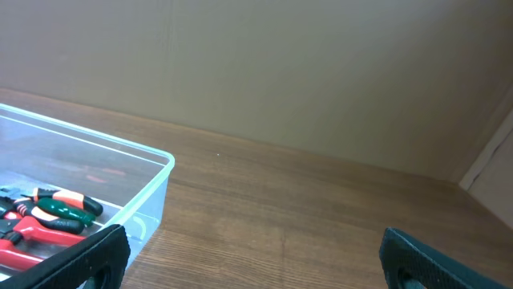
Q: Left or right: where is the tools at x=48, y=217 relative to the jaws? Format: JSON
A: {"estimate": "left"}
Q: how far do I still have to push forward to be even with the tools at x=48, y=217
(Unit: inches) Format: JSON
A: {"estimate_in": 6.0}
